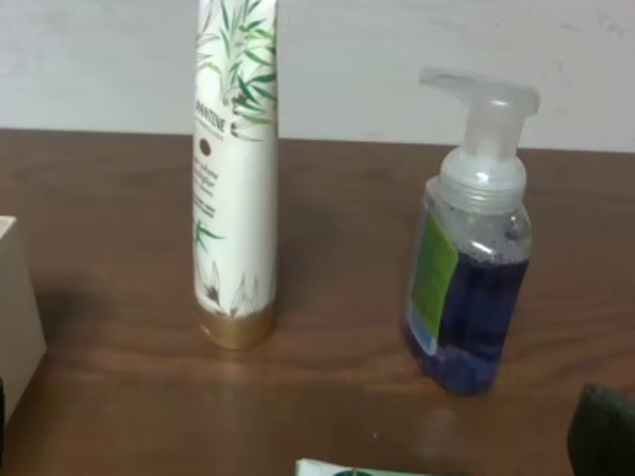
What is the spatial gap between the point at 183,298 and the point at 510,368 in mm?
209

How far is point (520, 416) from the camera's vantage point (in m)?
0.32

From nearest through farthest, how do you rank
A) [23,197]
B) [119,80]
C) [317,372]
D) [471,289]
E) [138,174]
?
[471,289] < [317,372] < [23,197] < [138,174] < [119,80]

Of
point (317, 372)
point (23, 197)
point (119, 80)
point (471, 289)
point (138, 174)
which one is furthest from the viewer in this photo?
point (119, 80)

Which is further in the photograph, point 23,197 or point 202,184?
point 23,197

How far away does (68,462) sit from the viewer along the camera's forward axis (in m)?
0.27

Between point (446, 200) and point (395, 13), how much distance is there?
1.047 ft

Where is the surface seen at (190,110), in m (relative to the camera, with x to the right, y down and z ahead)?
(-0.134, -0.134, 0.592)

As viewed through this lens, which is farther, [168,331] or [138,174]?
[138,174]

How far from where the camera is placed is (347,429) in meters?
0.30

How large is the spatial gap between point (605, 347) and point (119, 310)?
0.31 meters

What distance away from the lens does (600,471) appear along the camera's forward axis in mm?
91

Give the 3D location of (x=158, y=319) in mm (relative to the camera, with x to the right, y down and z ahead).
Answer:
(-101, 51, 361)

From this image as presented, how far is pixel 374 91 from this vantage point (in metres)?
0.59

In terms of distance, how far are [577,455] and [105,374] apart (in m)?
0.28

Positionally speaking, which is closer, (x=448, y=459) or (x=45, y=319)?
(x=448, y=459)

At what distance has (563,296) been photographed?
41.0 centimetres

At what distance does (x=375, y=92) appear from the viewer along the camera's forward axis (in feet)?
1.93

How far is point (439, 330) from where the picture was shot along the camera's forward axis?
1.030 feet

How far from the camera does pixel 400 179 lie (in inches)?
21.49

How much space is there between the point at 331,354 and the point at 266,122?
15.1cm

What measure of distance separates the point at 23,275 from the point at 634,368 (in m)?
0.35

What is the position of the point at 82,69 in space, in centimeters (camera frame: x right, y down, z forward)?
(-24.0, -17.1, 56.3)
